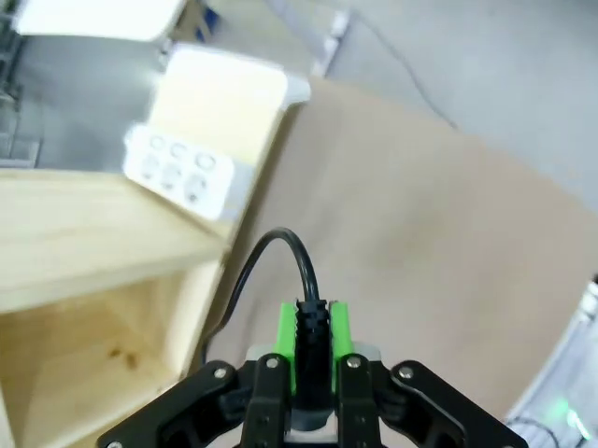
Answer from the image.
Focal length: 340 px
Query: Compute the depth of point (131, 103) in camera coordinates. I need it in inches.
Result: 72.1 in
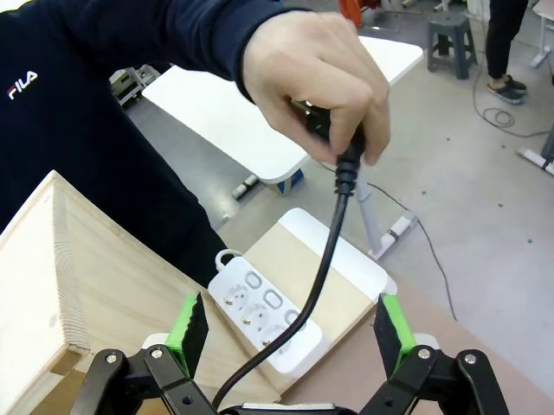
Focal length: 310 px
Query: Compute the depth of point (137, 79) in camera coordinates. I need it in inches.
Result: 160.6 in
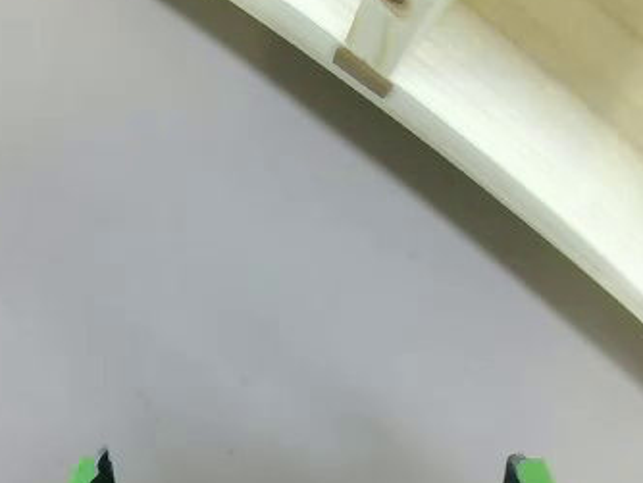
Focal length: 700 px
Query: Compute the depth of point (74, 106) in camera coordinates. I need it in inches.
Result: 10.2 in
